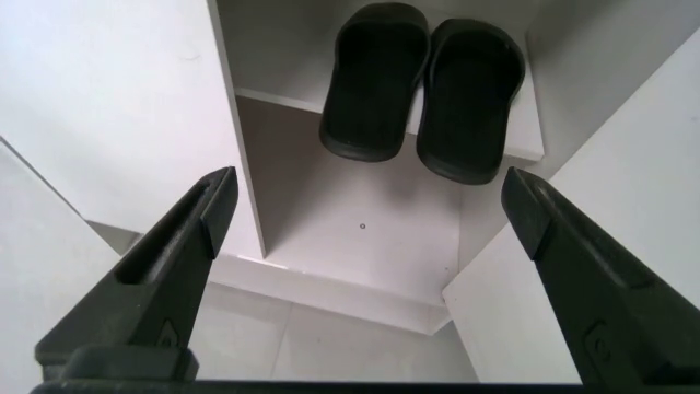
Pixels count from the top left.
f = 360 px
what is distance of the black slippers near (466, 104) to the camera
1: 59.8 cm 2: 31.7 cm 3: 16.8 cm 4: 8.9 cm
2

Give the depth of pixel (435, 183) relative to the camera.
1: 53.2 cm 2: 36.7 cm 3: 77.1 cm 4: 25.4 cm
1

Can you tell me which is farther away, pixel (522, 97) or pixel (407, 186)?
1: pixel (522, 97) 2: pixel (407, 186)
2

Estimate depth: pixel (555, 274).
1: 4.5 cm 2: 3.0 cm 3: 10.0 cm 4: 6.7 cm
3

The black slippers near (466, 104) from pixel (522, 97), distance?
1: 10.8 cm 2: 16.8 cm 3: 7.0 cm
3

Compute the depth of pixel (251, 370) in camera coordinates.
1: 16.0 cm 2: 48.2 cm 3: 9.3 cm 4: 27.8 cm
2

